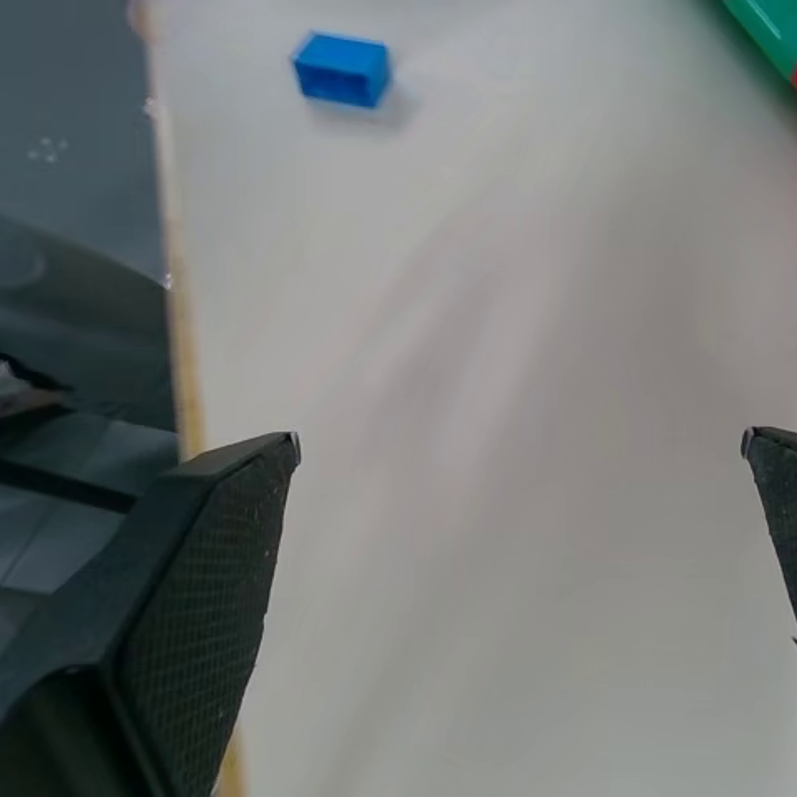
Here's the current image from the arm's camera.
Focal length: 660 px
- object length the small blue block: 3 cm.
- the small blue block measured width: 2 cm.
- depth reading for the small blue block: 24 cm.
